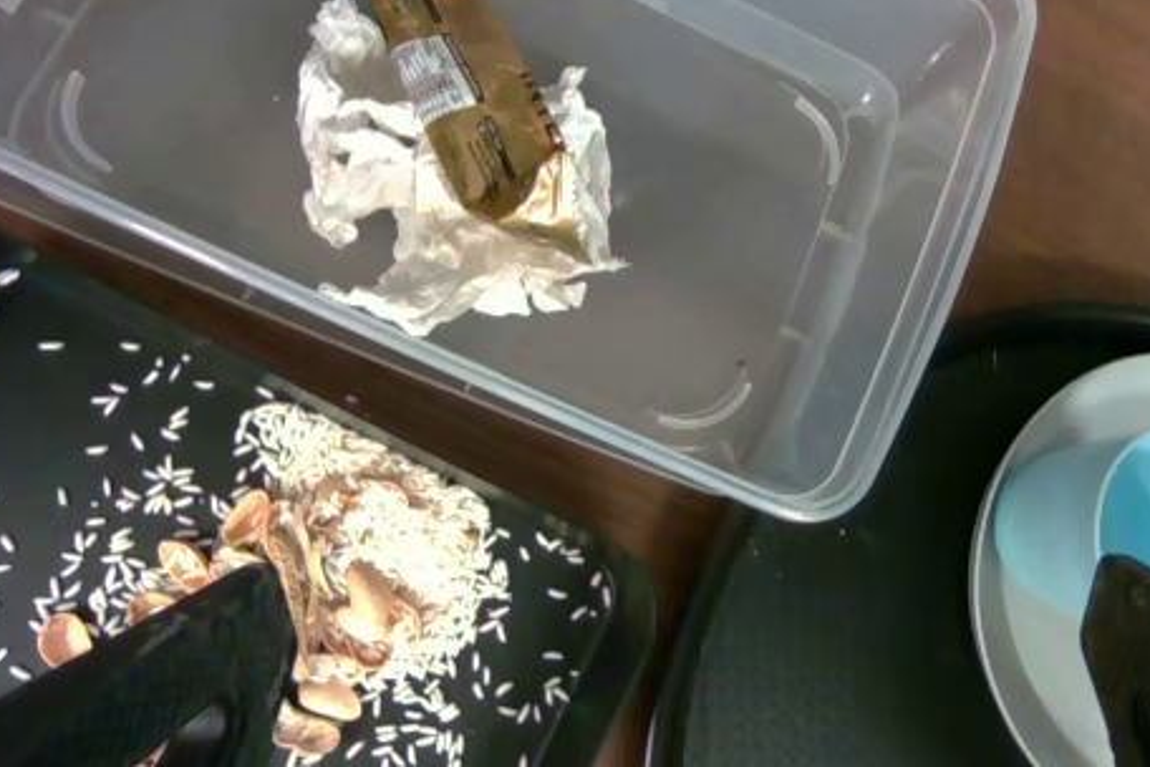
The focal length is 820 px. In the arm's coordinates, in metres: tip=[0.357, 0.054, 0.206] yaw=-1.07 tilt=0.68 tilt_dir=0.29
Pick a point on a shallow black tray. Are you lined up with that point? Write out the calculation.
Shallow black tray: at (825, 674)
Spot straight below the gripper: (594, 523)
Error right in the picture ~ 0.089 m
Error up in the picture ~ -0.054 m
Picture right, in the arm's axes = (cos(yaw), sin(yaw)) = (cos(-1.07), sin(-1.07)) = (0.480, -0.877)
Picture up, in the arm's axes = (-sin(yaw), cos(yaw)) = (0.877, 0.480)
Move = error right * picture right + error up * picture up = 0.089 * (0.480, -0.877) + (-0.054) * (0.877, 0.480) = (-0.005, -0.104) m
Goal = tip + move = (0.357, 0.054) + (-0.005, -0.104) = (0.352, -0.050) m
Length of the move = sqrt((-0.005)**2 + (-0.104)**2) = 0.104 m
Lined up (within 0.02 m)? 0.104 >= 0.02, so no
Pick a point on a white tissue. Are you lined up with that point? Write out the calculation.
White tissue: at (482, 271)
Spot straight below the gripper: (594, 523)
Error right in the picture ~ -0.040 m
Error up in the picture ~ 0.081 m
Picture right, in the arm's axes = (cos(yaw), sin(yaw)) = (cos(-1.07), sin(-1.07)) = (0.480, -0.877)
Picture up, in the arm's axes = (-sin(yaw), cos(yaw)) = (0.877, 0.480)
Move = error right * picture right + error up * picture up = -0.040 * (0.480, -0.877) + 0.081 * (0.877, 0.480) = (0.052, 0.074) m
Goal = tip + move = (0.357, 0.054) + (0.052, 0.074) = (0.409, 0.128) m
Length of the move = sqrt(0.052**2 + 0.074**2) = 0.090 m
Lined up (within 0.02 m)? 0.090 >= 0.02, so no
